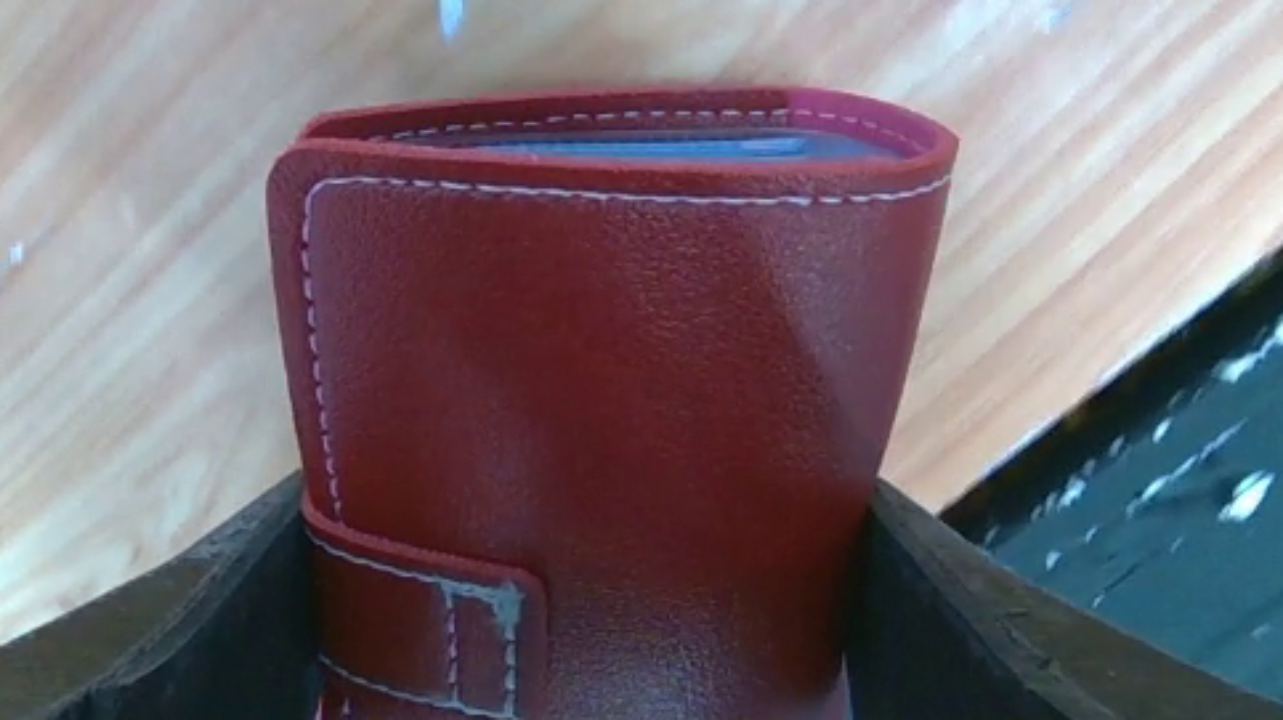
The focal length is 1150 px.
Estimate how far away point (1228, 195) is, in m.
0.152
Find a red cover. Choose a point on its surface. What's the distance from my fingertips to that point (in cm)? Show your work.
Where the fingertips would meet: pixel (591, 499), depth ≈ 14.9 cm
Red cover: pixel (601, 338), depth ≈ 10.5 cm
Forward = object depth - fingertip depth = 10.5 - 14.9 = -4.4 cm
Right of the fingertips ≈ 0.1 cm
Down from the fingertips ≈ -2.0 cm
Straight-line distance = √(forward² + right² + down²) = √((-4.4)² + 0.1² + (-2.0)²) = 4.8 cm
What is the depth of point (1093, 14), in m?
0.143
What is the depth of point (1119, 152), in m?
0.150
